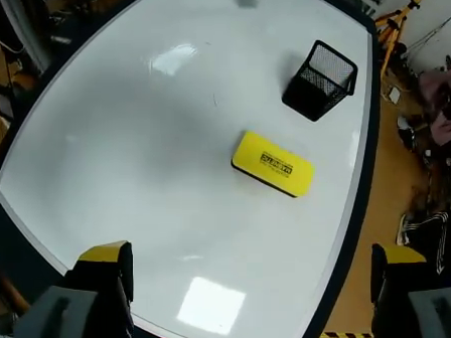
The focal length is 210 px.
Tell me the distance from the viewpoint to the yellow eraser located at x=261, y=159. Approximately 0.273 m
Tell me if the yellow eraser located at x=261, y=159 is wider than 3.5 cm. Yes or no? Yes
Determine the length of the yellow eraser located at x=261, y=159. Approximately 0.108 m
